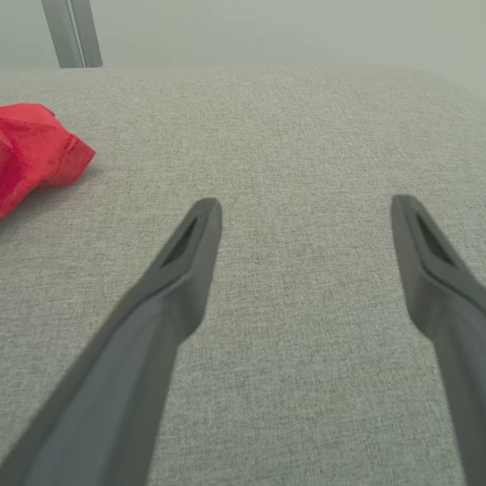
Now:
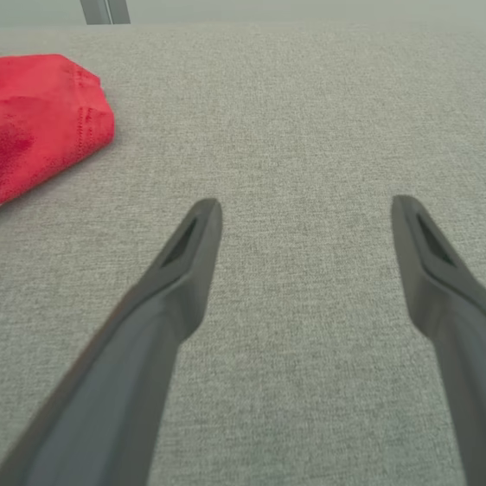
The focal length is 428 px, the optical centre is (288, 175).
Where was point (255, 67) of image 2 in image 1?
[218, 109]
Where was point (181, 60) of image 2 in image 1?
[148, 103]
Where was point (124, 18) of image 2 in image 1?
[96, 57]
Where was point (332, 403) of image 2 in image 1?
[277, 413]
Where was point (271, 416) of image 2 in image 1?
[222, 426]
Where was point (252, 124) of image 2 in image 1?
[213, 163]
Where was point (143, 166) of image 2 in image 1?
[110, 204]
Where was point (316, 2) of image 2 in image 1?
[281, 43]
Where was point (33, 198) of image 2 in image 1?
[6, 235]
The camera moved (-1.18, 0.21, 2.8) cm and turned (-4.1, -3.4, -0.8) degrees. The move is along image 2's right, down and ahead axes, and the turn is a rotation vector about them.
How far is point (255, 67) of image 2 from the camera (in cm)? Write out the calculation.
In image 1: (218, 109)
Lens distortion: small
Corrected for the turn = (218, 109) rotated by (4.1, 3.4, 0.8) degrees = (244, 77)
Disparity in x = 244 - 255 = -11 px
Pixels from centre = 244 - 288 = -44 px
Depth = (focal length * move right - pixels from centre * move ahead) / disparity = (428 * (-1.18) - (-44) * 2.8) / (-11) = (-505.04 - (-123.2)) / (-11) = -381.84 / (-11) = 34.7 cm
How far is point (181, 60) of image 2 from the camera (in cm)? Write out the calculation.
In image 1: (148, 103)
Lens distortion: small
Corrected for the turn = (148, 103) rotated by (4.1, 3.4, 0.8) degrees = (175, 71)
Disparity in y = 71 - 60 = 11 px
Pixels from centre = 71 - 175 = -104 px
Depth = (focal length * move down - pixels from centre * move ahead) / disparity = (428 * 0.21 - (-104) * 2.8) / 11 = (89.88 - (-291.2)) / 11 = 381.08 / 11 = 34.6 cm
